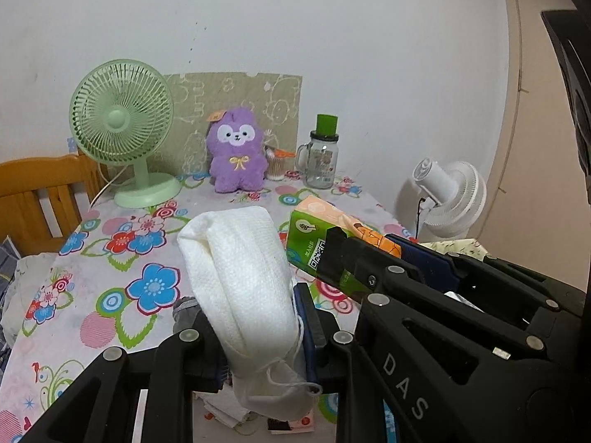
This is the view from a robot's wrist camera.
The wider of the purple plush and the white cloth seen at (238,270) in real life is the purple plush.
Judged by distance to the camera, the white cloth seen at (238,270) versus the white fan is closer.
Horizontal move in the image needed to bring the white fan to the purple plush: left.
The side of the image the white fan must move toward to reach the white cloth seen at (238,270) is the left.
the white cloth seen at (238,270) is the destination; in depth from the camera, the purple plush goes closer
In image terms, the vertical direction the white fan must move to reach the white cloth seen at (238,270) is down.
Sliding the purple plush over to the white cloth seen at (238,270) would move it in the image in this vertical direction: down.
